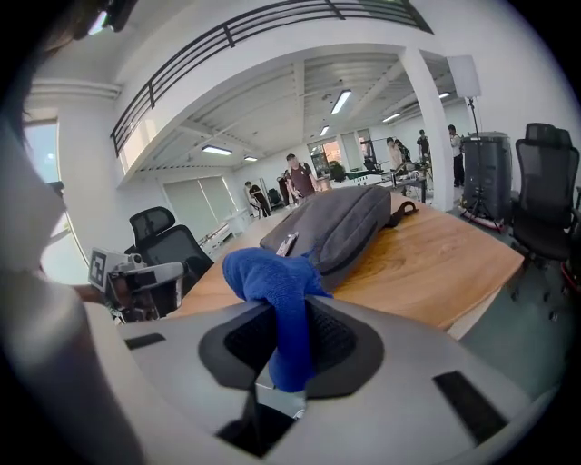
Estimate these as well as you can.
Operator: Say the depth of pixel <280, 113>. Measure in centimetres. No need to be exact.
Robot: 278 cm
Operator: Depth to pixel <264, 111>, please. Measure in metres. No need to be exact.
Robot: 2.45 m
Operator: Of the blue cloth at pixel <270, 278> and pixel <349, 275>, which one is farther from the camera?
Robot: Pixel <349, 275>
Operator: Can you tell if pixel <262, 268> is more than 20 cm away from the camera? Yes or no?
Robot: No
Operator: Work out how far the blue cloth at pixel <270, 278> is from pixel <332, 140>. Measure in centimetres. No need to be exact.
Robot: 590 cm
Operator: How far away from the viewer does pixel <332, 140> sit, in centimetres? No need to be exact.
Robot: 462 cm
